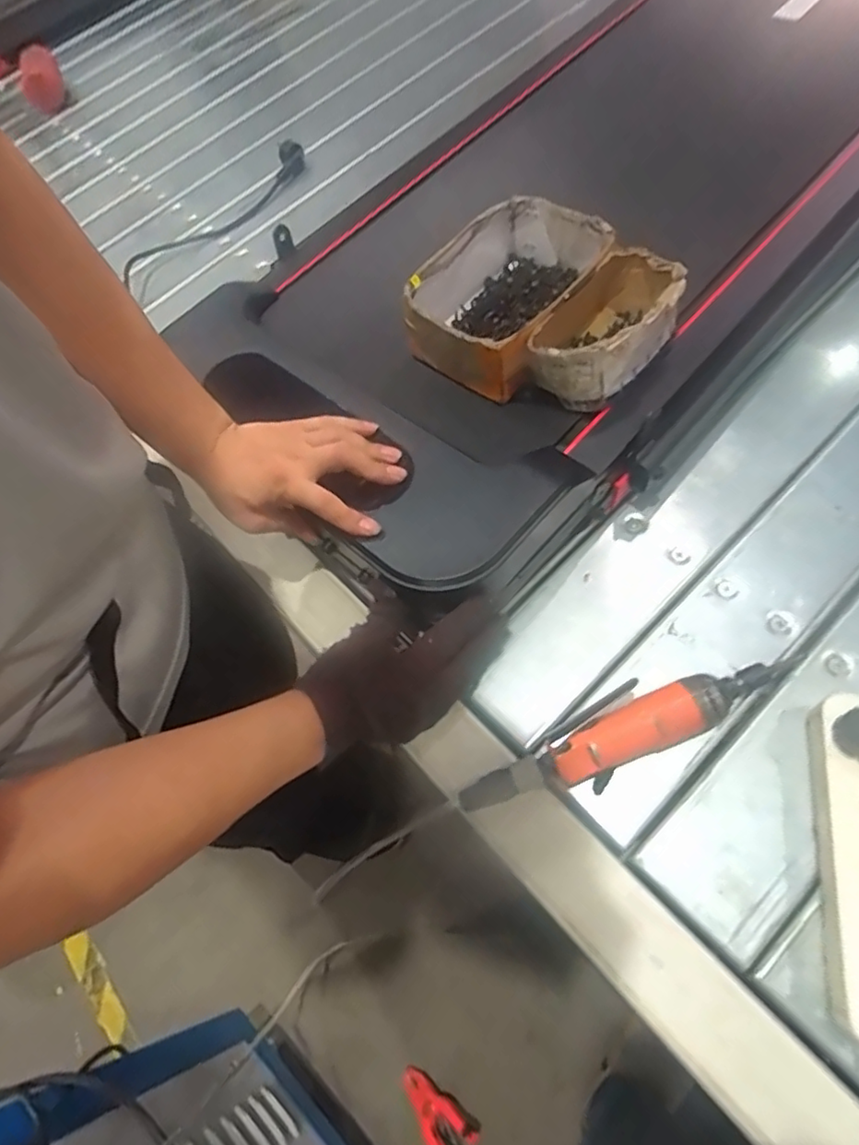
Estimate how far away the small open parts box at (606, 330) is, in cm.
52.4
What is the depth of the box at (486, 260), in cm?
56.6
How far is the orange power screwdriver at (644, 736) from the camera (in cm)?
46.3
